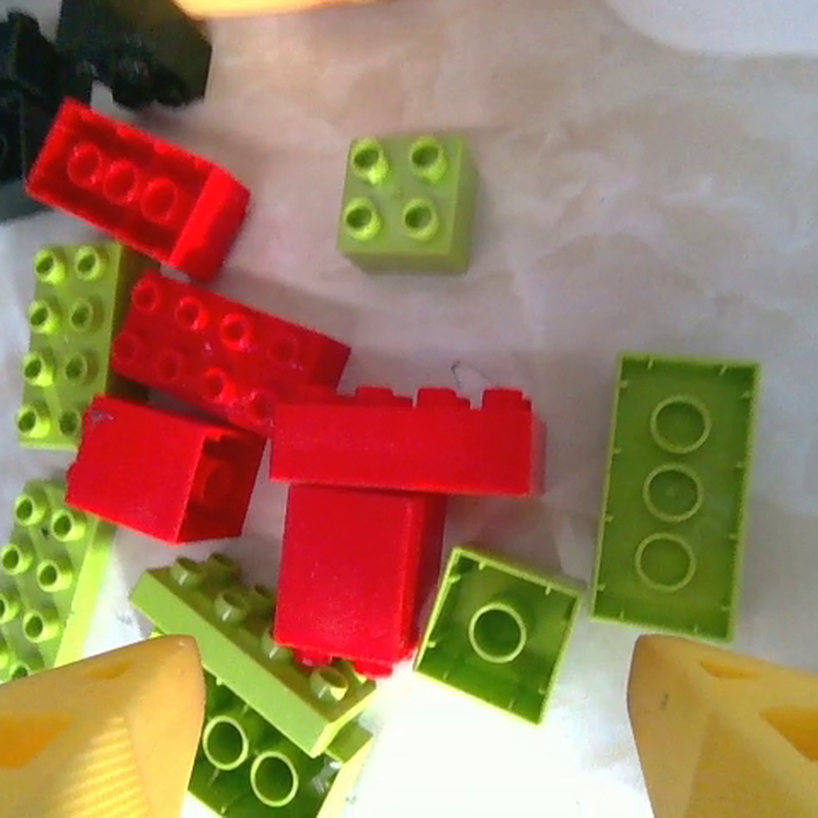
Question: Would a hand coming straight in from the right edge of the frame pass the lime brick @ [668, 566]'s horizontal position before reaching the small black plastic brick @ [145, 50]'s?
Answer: yes

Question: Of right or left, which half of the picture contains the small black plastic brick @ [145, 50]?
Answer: left

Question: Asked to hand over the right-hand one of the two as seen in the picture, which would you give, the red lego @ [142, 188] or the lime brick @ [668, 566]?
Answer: the lime brick

